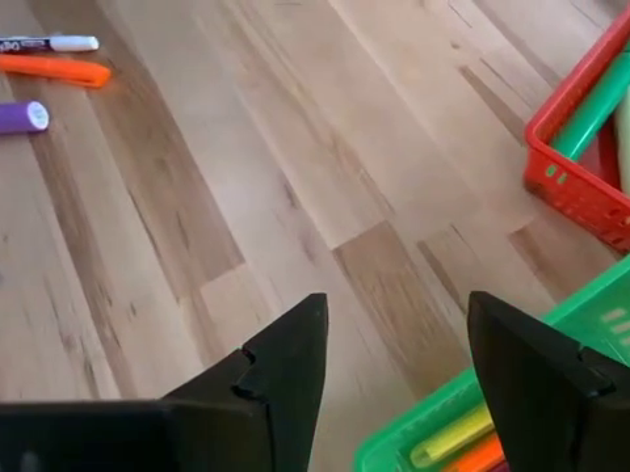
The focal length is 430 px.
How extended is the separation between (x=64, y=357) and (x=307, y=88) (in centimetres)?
21.1

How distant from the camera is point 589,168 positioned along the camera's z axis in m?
0.233

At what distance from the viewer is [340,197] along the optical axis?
25.3 cm

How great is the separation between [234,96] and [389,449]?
231mm

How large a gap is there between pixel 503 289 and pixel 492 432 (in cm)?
7.2

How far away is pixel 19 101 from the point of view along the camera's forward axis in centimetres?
31.0

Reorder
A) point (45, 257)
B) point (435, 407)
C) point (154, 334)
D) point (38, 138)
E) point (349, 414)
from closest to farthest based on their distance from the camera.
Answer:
point (435, 407), point (349, 414), point (154, 334), point (45, 257), point (38, 138)

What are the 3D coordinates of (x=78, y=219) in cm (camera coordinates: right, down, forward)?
(-14.0, -1.0, 27.2)

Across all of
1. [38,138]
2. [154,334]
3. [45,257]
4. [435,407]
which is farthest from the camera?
[38,138]

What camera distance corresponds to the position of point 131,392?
232mm

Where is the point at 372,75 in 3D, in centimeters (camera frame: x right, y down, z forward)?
(3.8, -10.7, 28.0)

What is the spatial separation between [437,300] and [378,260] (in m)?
0.039

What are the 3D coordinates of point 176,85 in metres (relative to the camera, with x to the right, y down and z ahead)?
(-0.092, -0.101, 0.298)

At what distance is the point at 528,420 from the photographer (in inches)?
2.83

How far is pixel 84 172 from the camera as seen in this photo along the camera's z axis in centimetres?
28.3

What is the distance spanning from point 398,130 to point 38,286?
229 millimetres

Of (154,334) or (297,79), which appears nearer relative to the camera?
(154,334)

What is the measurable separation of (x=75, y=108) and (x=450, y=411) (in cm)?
29.8

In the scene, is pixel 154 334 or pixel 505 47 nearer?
pixel 154 334

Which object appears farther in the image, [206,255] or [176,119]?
[176,119]

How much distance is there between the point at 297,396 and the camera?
0.251 ft

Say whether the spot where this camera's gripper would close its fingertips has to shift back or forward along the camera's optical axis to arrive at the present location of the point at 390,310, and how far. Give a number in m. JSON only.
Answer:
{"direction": "forward", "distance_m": 0.120}

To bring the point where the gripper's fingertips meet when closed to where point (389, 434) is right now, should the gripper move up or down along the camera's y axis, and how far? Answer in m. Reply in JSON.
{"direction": "down", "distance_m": 0.054}

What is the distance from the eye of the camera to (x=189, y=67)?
30.2 centimetres

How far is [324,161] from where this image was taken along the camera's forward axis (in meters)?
0.263

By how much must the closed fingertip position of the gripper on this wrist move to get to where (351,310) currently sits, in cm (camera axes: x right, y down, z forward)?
(-0.3, 2.2, 12.3)

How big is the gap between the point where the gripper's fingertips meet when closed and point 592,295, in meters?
0.103
